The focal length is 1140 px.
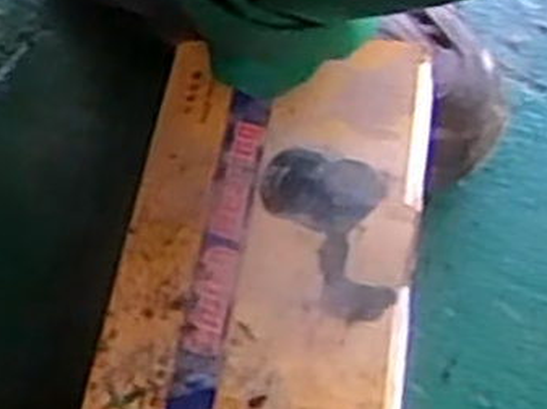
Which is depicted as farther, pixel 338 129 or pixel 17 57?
pixel 17 57

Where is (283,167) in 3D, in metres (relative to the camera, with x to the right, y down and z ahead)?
(0.003, -0.013, 0.395)

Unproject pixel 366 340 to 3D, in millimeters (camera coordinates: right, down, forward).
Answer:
(28, 42, 356)

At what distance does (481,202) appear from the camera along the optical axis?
0.517m

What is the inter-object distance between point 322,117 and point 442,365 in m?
0.129

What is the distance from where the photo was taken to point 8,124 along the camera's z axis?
1.675ft

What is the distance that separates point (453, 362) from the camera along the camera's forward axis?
1.557 feet

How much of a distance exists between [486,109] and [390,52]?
9.4 cm

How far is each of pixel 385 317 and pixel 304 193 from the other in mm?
53

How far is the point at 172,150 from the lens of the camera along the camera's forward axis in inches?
16.23

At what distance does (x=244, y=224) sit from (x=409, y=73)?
0.085 metres

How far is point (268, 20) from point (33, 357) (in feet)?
0.568

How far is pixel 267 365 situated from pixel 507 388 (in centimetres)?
15.5

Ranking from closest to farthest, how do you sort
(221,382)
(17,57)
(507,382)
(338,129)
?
1. (221,382)
2. (338,129)
3. (507,382)
4. (17,57)

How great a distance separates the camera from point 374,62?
1.365ft

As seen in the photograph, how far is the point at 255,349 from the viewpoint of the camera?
0.357 metres

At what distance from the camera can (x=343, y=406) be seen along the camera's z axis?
345mm

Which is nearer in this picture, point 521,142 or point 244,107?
point 244,107

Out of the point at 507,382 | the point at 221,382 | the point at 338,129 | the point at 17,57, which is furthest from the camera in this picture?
the point at 17,57

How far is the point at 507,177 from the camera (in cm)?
52.1

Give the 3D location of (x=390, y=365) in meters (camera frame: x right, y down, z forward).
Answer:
(0.036, 0.050, 0.356)

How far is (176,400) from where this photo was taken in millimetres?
351

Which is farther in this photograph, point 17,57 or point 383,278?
point 17,57
